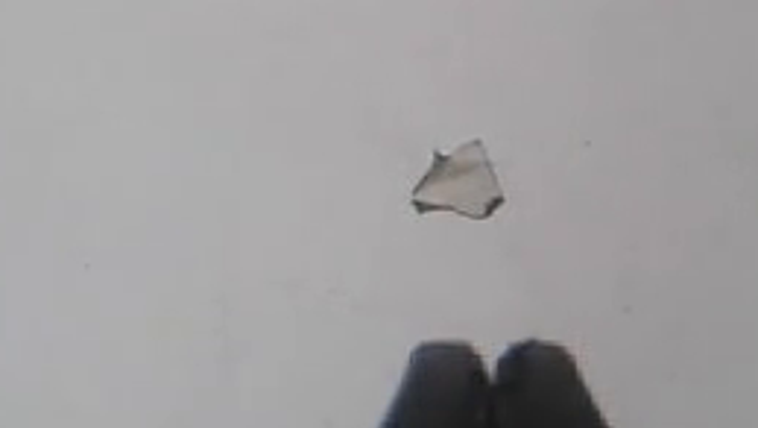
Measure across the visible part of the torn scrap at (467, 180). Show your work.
True size ≈ 1.8 cm
Endpoints: (419, 180), (496, 180)
Size in the image = 496 - 419 = 77 px
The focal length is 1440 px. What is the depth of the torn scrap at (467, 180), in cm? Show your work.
Depth = focal length · true size / size in the image = 1440 · 1.8 / 77 = 33.7 cm
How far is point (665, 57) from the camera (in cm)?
37.2
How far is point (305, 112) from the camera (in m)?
0.34
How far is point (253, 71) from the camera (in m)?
0.35
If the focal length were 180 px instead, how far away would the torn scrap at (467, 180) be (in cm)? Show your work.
Depth = focal length · true size / size in the image = 180 · 1.8 / 77 = 4.2 cm
